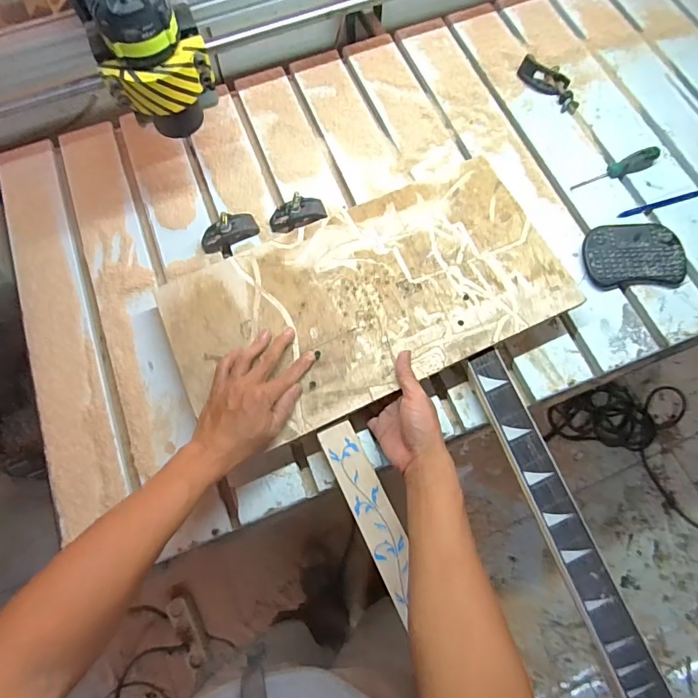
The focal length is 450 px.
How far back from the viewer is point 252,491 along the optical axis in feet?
1.865

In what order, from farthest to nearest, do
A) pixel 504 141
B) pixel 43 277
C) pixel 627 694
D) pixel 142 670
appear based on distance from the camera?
1. pixel 142 670
2. pixel 504 141
3. pixel 43 277
4. pixel 627 694

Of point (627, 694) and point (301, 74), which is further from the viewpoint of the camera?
point (301, 74)

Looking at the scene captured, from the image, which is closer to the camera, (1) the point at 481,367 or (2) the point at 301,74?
(1) the point at 481,367

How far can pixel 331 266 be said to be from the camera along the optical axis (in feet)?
1.963

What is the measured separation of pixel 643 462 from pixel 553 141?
1.044 metres

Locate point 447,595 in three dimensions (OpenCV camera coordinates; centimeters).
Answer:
(8.7, 21.9, 41.1)

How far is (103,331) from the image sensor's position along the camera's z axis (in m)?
0.627

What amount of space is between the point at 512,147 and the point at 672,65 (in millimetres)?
351

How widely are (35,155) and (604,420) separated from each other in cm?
151.3

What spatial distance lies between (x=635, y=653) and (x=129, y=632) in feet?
3.883

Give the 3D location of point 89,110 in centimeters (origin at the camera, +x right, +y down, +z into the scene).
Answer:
(-50.5, -46.6, 83.4)

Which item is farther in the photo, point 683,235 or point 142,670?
point 142,670

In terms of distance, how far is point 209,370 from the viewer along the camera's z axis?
22.21 inches

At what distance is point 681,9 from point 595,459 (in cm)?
108.5

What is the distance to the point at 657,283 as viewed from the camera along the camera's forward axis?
646 mm

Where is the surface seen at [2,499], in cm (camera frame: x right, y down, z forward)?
(-104.2, 44.6, 133.3)

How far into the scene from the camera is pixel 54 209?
2.247 feet

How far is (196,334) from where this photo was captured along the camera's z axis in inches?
22.61

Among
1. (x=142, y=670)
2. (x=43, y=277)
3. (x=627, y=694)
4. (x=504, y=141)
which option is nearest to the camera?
(x=627, y=694)

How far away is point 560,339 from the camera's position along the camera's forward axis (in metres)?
0.624

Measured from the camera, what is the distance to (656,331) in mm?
625

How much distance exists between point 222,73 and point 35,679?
98.0 cm
